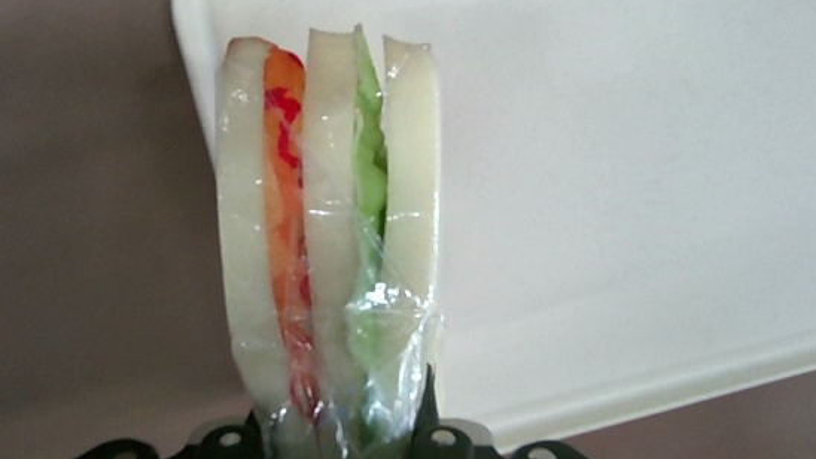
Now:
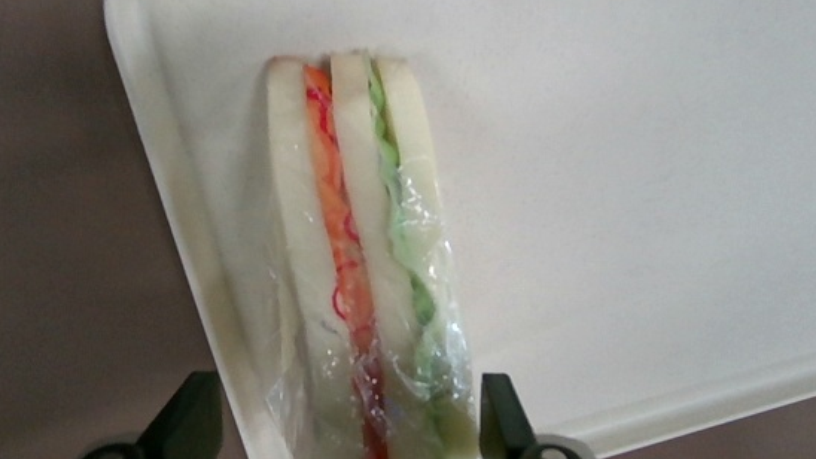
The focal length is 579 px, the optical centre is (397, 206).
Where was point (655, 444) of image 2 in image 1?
[661, 413]
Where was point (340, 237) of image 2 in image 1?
moved
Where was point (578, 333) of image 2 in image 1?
[590, 304]
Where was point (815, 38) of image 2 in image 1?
[814, 29]
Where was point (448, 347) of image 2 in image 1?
moved
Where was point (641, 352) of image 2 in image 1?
[648, 324]
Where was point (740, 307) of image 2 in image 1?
[743, 284]
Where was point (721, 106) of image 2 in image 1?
[725, 92]
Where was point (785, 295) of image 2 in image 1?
[786, 273]
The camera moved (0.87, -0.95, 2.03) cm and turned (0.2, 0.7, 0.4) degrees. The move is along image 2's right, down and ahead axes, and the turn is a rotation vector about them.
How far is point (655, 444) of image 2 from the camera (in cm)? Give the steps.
Match in image 1: (661, 413)
Lens distortion: small
Without the rotation = (661, 413) rotated by (-0.2, -0.7, -0.4) degrees = (654, 412)
Disparity in y = 412 − 444 = -32 px
Pixels from centre = 412 − 206 = 206 px
Depth = (focal length × move down − pixels from centre × move ahead) ÷ disparity = (579 × (-0.95) − 206 × 2.03) ÷ (-32) = (-550.05 − 418.18) ÷ (-32) = -968.23 ÷ (-32) = 30.3 cm
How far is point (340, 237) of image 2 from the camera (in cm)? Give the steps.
Match in image 1: it moved, so can't triangulate
Depth ≈ 15.8 cm
